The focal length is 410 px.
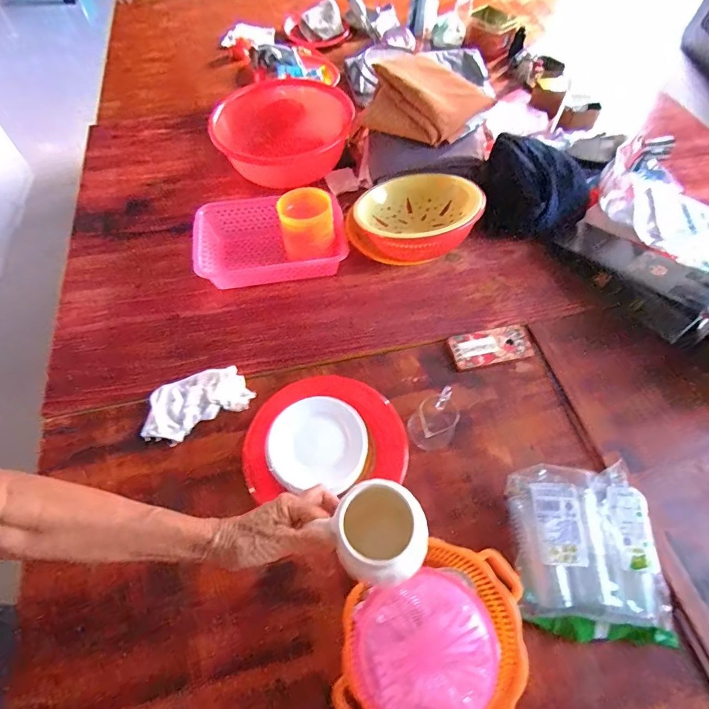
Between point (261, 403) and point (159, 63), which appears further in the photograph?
point (159, 63)

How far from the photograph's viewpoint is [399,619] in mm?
510

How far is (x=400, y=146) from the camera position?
3.190ft

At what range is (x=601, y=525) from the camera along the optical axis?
0.589 metres

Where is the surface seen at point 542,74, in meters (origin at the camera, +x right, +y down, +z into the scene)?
(0.590, -0.881, 1.297)

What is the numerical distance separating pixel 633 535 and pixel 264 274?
76.2 centimetres

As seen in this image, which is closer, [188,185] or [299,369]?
[299,369]

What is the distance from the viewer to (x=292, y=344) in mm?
807

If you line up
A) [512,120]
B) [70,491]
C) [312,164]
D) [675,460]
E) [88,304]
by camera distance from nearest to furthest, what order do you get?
[70,491] → [675,460] → [88,304] → [312,164] → [512,120]

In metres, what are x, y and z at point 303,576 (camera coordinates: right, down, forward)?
(-0.075, 0.327, 0.607)

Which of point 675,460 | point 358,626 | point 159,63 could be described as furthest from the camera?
point 159,63

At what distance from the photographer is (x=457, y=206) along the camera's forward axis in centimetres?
90.7

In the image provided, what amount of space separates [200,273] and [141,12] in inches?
55.04

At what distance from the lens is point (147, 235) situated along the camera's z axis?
962mm

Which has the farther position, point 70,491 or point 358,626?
point 358,626

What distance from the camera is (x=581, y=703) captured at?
532 mm

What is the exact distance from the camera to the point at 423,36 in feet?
5.014

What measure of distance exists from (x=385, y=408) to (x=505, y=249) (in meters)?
0.499

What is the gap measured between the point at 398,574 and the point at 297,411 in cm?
34.7

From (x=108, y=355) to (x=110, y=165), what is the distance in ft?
2.010

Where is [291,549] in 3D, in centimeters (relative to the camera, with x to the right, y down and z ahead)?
(-5.6, 17.2, 36.5)

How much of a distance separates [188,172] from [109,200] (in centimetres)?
20.8

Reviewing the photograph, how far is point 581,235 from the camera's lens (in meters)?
0.912
